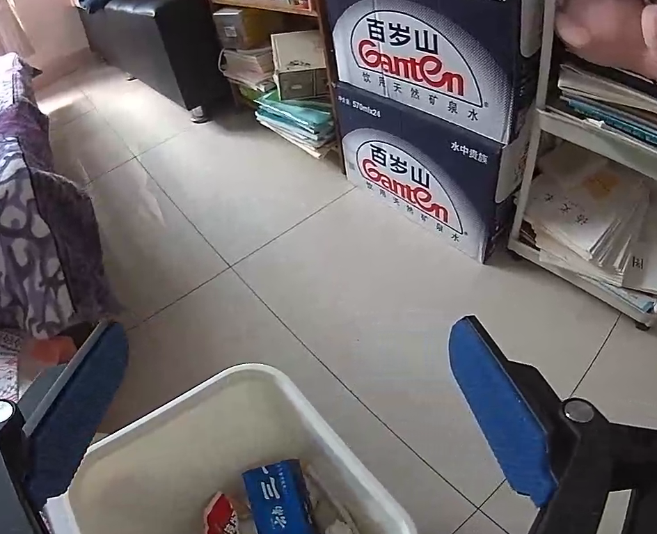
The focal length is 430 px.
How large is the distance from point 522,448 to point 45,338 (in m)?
0.581

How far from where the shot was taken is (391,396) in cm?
59.0

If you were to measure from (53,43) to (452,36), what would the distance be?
7.523 feet

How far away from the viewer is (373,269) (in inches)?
29.54

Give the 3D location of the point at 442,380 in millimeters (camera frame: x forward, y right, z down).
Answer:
(596, 166, 167)

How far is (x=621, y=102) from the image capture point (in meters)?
0.404

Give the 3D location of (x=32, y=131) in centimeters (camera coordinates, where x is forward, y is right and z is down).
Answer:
(65.1, -56.8, -24.5)

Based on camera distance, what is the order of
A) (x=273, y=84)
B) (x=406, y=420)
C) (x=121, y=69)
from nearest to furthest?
(x=406, y=420), (x=273, y=84), (x=121, y=69)

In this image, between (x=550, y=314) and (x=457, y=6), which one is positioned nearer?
(x=457, y=6)

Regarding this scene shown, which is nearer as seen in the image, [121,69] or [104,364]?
[104,364]

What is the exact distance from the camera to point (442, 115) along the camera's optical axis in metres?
0.608

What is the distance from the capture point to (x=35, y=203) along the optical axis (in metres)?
0.482

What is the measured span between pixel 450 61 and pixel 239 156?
0.646 metres

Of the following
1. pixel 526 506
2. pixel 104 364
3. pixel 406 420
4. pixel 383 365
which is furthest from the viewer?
pixel 383 365

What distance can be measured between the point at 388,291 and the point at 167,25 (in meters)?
0.863

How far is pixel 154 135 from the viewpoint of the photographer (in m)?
1.188

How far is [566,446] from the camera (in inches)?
2.76

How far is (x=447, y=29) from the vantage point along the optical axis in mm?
500

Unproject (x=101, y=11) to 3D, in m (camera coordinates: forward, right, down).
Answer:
(1.272, -0.871, -0.969)

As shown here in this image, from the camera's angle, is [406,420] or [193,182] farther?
[193,182]

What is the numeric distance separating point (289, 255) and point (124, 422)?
0.420 metres

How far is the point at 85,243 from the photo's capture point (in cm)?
54.0

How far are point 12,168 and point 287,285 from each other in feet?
1.613
